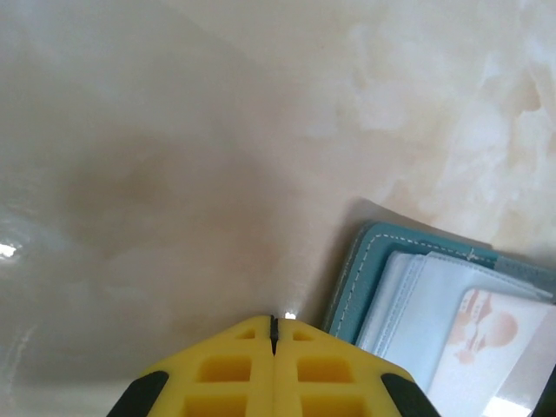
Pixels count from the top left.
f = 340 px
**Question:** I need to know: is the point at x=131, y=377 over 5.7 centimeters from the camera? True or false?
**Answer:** true

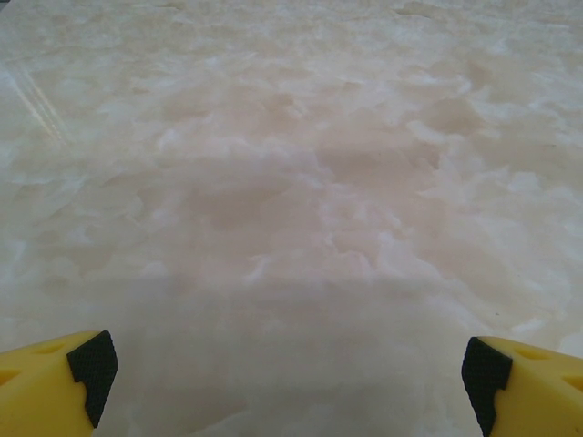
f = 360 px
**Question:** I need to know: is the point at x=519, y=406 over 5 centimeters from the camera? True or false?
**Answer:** true

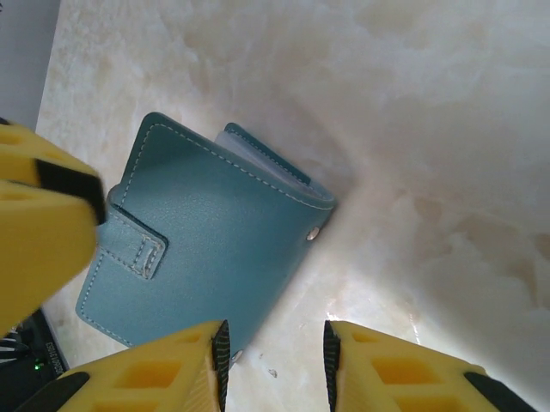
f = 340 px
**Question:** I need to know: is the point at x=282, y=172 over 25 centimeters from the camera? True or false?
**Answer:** false

